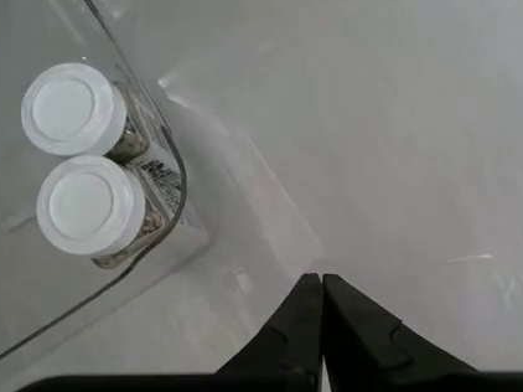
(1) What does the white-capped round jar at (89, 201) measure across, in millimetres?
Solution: 46
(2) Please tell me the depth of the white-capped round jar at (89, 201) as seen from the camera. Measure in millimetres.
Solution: 169
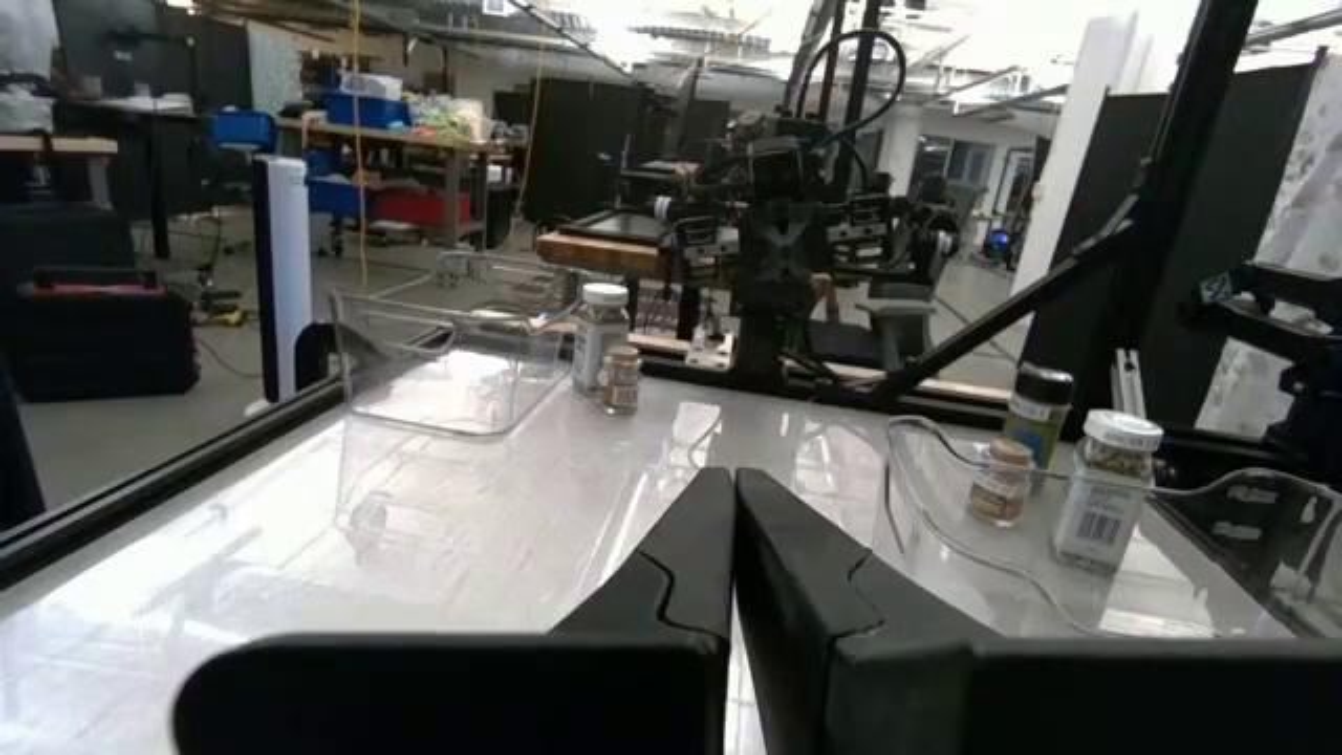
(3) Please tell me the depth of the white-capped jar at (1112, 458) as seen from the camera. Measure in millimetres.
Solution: 461
